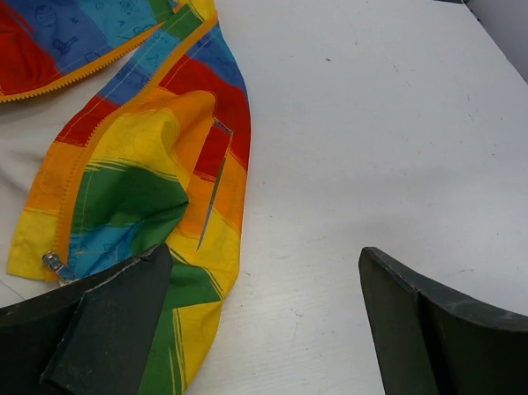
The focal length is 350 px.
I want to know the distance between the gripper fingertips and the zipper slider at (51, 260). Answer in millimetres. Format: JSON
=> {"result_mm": 183}
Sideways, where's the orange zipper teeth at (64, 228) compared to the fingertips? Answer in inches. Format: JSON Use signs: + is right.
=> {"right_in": -5.9}
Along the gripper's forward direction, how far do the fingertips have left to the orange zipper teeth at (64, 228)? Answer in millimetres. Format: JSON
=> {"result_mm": 67}
